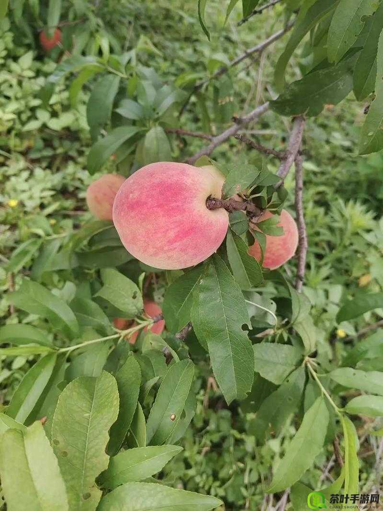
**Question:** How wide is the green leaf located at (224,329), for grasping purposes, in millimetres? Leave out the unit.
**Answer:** 31

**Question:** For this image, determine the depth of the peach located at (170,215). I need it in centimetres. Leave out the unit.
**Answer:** 25.3

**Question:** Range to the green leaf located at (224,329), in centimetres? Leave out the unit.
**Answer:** 26.7

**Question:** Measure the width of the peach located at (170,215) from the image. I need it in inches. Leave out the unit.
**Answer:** 2.6

